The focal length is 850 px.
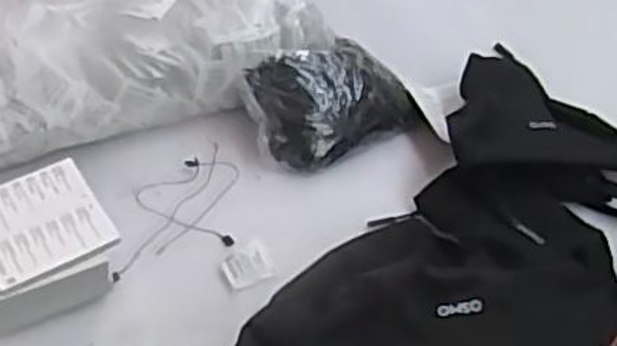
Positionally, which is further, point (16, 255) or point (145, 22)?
point (145, 22)

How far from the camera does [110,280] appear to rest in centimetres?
67.6

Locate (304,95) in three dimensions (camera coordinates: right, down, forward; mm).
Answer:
(-4, -70, 757)

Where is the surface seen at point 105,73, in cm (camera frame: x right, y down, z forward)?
(-17.7, -8.7, 74.6)

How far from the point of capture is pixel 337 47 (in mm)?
792

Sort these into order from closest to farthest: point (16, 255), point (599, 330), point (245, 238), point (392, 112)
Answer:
point (599, 330)
point (16, 255)
point (245, 238)
point (392, 112)

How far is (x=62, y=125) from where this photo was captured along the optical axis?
0.73m

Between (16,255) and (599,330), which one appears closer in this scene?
(599,330)

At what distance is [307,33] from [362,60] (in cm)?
5.8

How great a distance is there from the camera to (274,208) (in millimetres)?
738

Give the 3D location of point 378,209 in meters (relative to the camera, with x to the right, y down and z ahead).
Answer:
(0.060, 0.031, 0.730)

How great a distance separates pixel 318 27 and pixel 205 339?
1.038 ft

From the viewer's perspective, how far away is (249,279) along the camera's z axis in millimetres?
684

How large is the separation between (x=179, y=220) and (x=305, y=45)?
198mm

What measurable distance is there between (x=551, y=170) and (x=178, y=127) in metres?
0.34

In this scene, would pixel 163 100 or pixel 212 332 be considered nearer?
pixel 212 332

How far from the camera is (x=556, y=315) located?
1.678 feet

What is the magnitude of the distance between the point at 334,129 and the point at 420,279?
0.803ft

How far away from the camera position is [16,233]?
0.65m

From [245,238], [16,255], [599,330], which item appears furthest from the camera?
[245,238]

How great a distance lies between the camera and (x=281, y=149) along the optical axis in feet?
2.50

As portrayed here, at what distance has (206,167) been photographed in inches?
30.17

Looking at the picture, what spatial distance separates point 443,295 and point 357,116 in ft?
0.89
